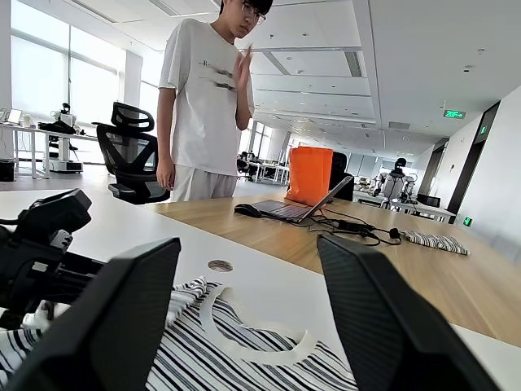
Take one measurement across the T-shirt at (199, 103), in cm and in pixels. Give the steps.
Physical size ~ 54.7 cm
Edge pixels: (198, 22), (200, 168)
Size in pixels = sqrt((200 - 198)**2 + (168 - 22)**2) = 146 px
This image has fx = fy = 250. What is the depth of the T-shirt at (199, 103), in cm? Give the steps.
Depth = focal length * physical size / size in pixels = 250 * 54.7 / 146 = 93.7 cm
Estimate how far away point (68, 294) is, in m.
0.213
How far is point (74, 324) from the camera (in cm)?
5.3
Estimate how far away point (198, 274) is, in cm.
40.6
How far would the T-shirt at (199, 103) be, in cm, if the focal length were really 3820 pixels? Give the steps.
Depth = focal length * physical size / size in pixels = 3820 * 54.7 / 146 = 1431.2 cm
